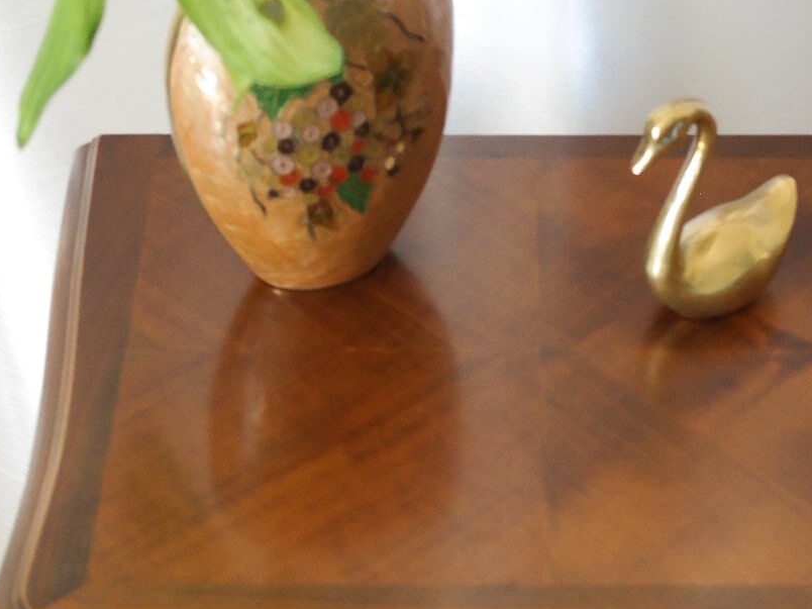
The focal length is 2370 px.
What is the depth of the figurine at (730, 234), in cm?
101.0
